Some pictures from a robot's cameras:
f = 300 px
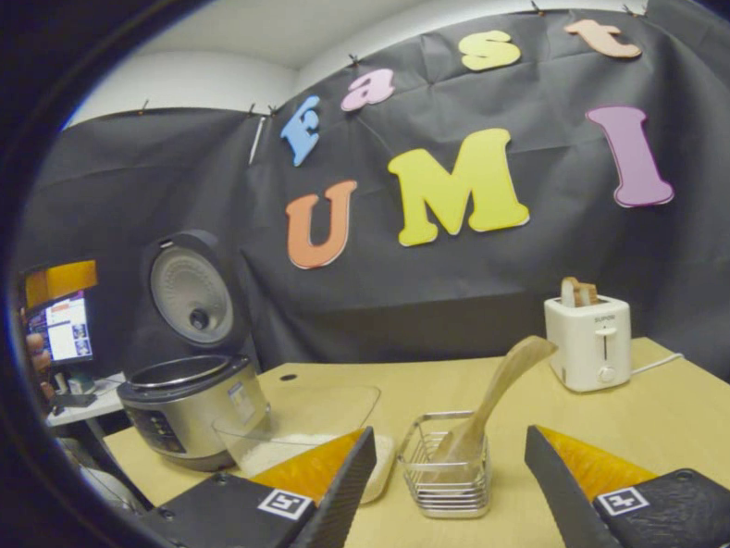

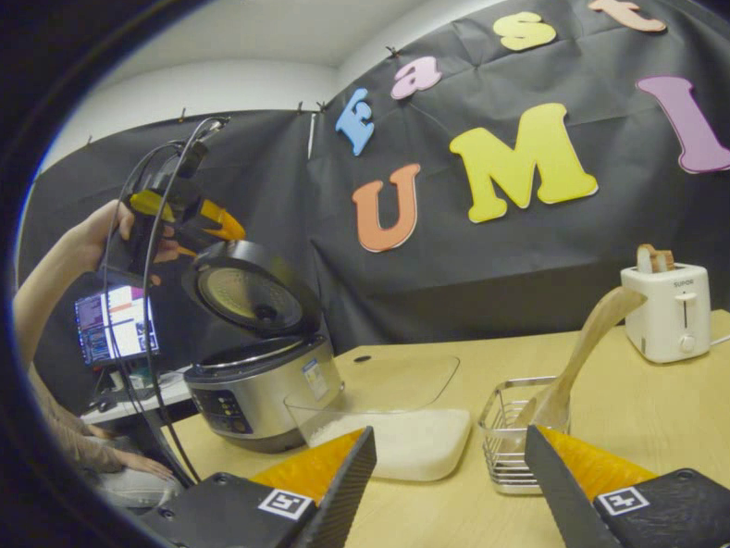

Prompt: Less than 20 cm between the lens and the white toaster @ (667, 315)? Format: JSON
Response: {"estimate": false}

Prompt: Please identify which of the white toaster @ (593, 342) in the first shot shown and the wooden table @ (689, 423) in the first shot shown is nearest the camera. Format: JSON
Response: {"estimate": "wooden table"}

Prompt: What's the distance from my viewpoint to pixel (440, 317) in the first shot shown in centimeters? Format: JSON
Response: {"estimate_cm": 75}

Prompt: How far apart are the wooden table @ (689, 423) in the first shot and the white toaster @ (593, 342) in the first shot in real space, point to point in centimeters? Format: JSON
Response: {"estimate_cm": 23}

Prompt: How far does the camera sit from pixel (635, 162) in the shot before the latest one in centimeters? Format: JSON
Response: {"estimate_cm": 46}

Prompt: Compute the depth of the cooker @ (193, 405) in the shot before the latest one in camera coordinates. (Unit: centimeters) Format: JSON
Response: {"estimate_cm": 33}

